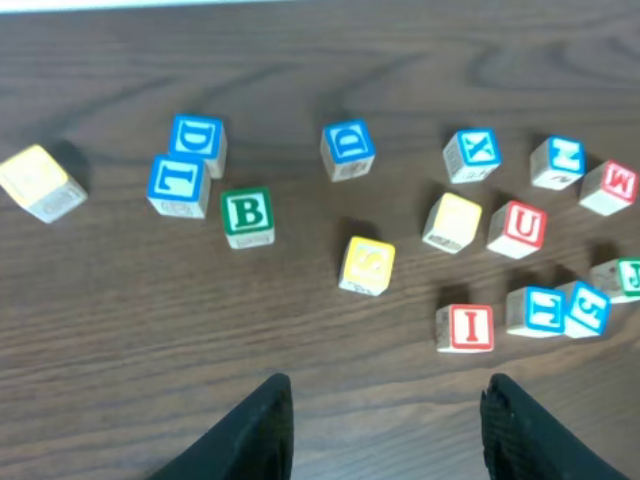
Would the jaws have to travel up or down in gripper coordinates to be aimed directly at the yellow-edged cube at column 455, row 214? down
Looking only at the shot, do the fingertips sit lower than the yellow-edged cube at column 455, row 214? yes
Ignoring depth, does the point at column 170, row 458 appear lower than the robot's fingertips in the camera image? yes
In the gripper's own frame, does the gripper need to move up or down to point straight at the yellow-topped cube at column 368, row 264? down
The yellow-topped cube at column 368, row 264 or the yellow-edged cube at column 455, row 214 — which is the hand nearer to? yellow-topped cube
